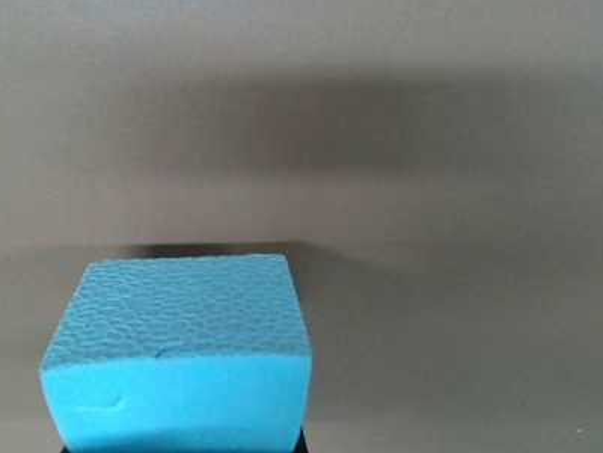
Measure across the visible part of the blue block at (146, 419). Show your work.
Real size ≈ 5.6 cm
Endpoints: (54, 423), (303, 414)
Apparent size = √((303 - 54)² + (423 - 414)²) = 249 px
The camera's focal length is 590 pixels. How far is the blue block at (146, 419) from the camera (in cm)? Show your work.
Distance = focal length × real size / apparent size = 590 × 5.6 / 249 = 13.3 cm
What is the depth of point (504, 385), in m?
0.217
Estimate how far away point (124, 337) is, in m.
0.137
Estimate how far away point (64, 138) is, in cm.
19.3
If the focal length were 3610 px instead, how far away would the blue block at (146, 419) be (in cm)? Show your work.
Distance = focal length × real size / apparent size = 3610 × 5.6 / 249 = 81.2 cm
